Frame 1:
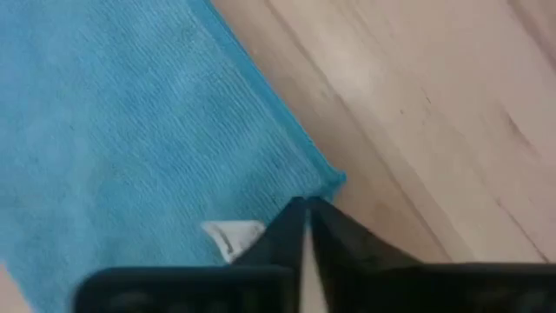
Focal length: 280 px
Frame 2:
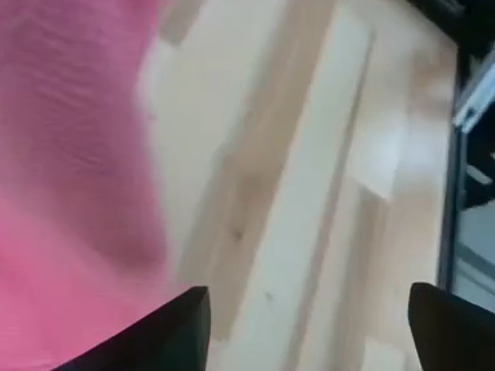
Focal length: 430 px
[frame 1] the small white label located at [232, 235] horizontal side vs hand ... left
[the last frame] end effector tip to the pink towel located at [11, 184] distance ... 15 cm
